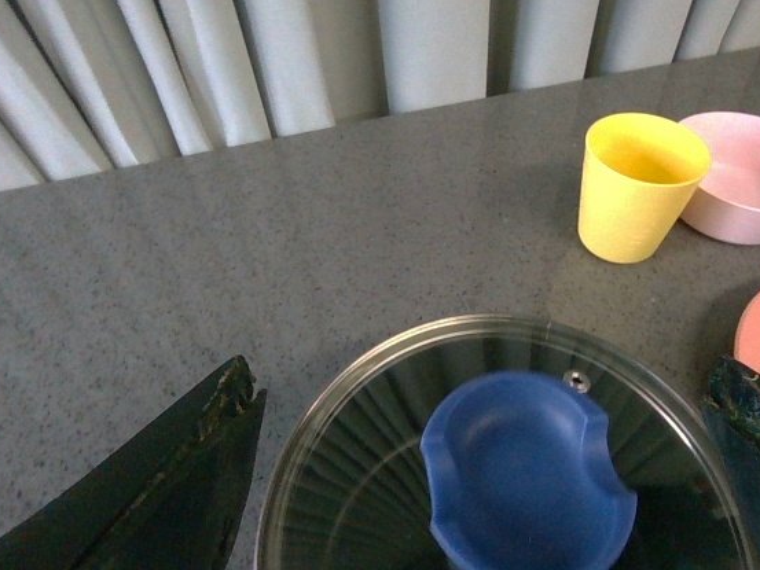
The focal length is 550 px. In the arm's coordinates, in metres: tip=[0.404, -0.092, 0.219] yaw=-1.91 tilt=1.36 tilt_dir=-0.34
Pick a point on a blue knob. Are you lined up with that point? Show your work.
Blue knob: pixel (527, 474)
Going straight down, the gripper lands at: (453, 507)
Offset right in the image ≈ 0.022 m
Offset up in the image ≈ 0.011 m
Image right, in the arm's axes = (cos(yaw), sin(yaw)) = (cos(-1.91), sin(-1.91)) = (-0.333, -0.943)
Image up, in the arm's axes = (-sin(yaw), cos(yaw)) = (0.943, -0.333)
Move = offset right × image right + offset up × image up = 0.022 × (-0.333, -0.943) + 0.011 × (0.943, -0.333) = (0.003, -0.024) m
Target = tip + move = (0.404, -0.092) + (0.003, -0.024) = (0.407, -0.116) m
Length of the move = √(0.003² + (-0.024)²) = 0.024 m
Lined up (within 0.02 m)? 0.024 ≥ 0.02, so no
